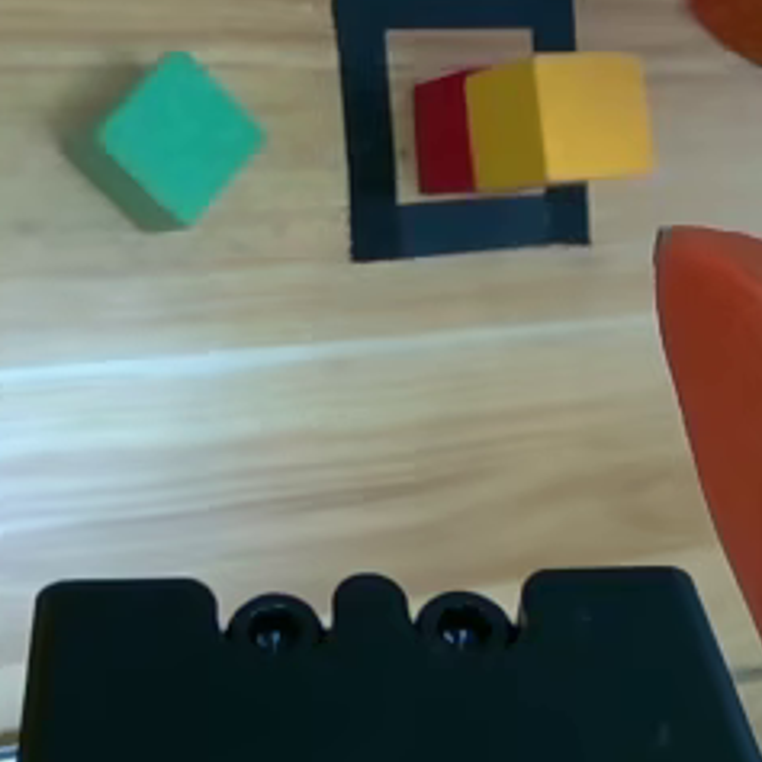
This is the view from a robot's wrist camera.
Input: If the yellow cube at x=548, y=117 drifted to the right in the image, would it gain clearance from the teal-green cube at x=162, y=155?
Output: Yes.
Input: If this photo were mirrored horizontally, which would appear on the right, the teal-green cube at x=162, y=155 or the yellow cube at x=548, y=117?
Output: The teal-green cube.
